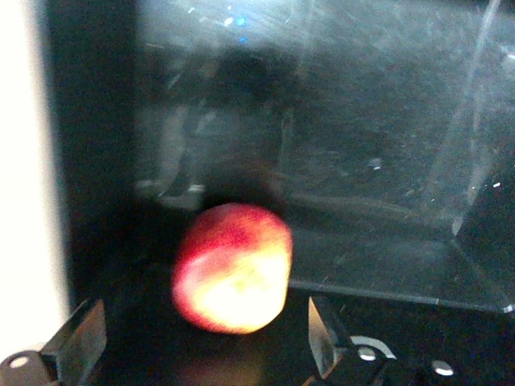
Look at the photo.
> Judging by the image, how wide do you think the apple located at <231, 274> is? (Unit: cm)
approx. 6.8 cm
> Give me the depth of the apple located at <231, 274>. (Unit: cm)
approx. 19.7 cm
